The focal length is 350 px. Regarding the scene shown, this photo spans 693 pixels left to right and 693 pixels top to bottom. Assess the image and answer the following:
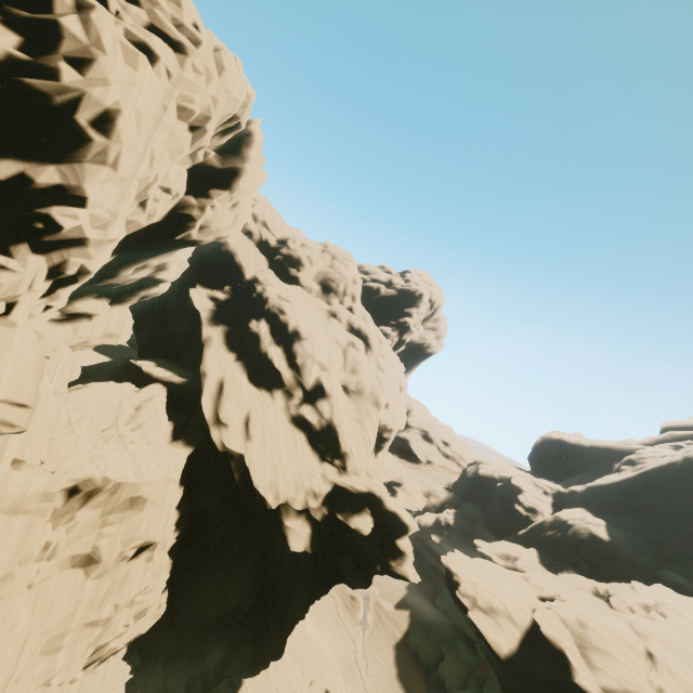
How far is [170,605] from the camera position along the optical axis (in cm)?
2127

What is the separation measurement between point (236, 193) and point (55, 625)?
23000mm

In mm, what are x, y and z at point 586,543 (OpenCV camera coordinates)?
(33441, 27402, 48312)

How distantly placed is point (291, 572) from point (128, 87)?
29791 mm

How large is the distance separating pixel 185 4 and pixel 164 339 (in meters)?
25.5

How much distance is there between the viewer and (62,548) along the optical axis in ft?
46.1

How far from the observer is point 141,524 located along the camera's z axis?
57.9 ft

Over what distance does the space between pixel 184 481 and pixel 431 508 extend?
2368 inches

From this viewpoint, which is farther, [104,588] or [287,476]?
[287,476]

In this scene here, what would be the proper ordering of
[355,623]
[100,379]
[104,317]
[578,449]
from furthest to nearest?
[578,449], [355,623], [100,379], [104,317]

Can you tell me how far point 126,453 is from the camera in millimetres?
18656

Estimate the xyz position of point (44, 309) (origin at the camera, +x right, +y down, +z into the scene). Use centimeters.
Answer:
(-1301, -161, 1495)

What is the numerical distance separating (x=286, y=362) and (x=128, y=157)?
65.8 ft

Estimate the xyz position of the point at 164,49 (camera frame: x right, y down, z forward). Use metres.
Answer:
(-7.32, -11.92, 13.90)

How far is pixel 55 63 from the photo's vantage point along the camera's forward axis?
10930 millimetres

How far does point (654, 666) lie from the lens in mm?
25906

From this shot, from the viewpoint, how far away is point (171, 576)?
2200cm

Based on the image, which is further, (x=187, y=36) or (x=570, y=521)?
(x=570, y=521)

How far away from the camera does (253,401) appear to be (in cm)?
2805

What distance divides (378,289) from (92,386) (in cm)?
4201

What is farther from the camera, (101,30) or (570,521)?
(570,521)

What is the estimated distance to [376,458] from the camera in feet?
126

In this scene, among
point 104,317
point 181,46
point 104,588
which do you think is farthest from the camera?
point 104,317
